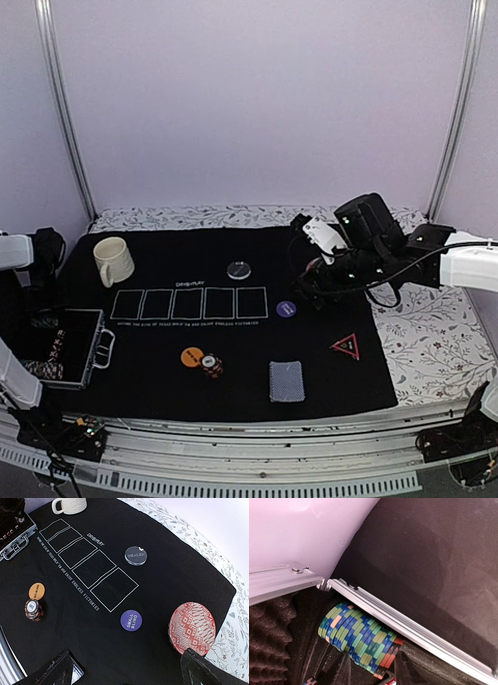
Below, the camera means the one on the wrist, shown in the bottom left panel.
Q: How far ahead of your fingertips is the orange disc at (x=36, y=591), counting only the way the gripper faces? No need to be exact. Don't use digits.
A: nineteen centimetres
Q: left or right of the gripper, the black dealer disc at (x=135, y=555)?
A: right
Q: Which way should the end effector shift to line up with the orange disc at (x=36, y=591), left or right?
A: left
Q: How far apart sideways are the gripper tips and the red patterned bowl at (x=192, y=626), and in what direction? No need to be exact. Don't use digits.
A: right by sixteen centimetres
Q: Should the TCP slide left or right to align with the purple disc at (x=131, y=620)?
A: right
